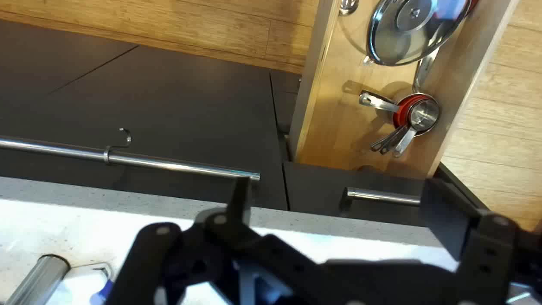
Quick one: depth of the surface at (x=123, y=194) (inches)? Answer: 13.7 in
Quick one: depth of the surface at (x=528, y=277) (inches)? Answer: 4.4 in
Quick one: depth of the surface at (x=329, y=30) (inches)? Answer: 18.2 in
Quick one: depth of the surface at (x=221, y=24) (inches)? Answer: 43.2 in
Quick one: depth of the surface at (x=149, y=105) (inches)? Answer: 24.4 in
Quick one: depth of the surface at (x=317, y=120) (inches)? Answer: 24.5 in
